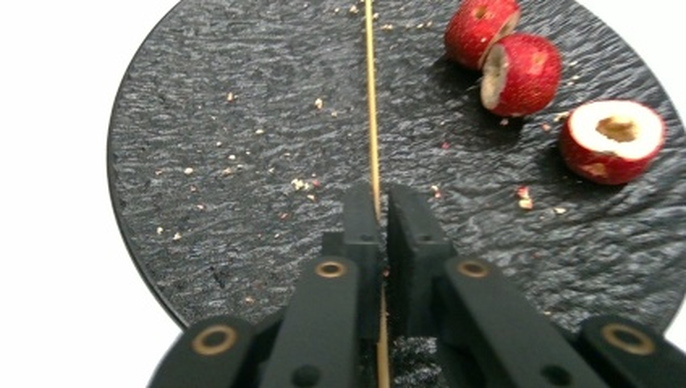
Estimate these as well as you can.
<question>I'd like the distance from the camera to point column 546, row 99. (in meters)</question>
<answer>Around 0.127 m.</answer>
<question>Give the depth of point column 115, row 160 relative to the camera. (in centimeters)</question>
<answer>That's 11.0 cm.</answer>
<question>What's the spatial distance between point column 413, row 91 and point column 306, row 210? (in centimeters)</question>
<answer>Estimated: 7.2 cm.</answer>
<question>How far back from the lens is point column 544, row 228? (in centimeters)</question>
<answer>Estimated at 12.1 cm.</answer>
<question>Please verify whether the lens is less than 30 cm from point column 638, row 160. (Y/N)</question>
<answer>Y</answer>
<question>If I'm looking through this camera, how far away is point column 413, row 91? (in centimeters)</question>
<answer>The camera is 15.0 cm from point column 413, row 91.</answer>
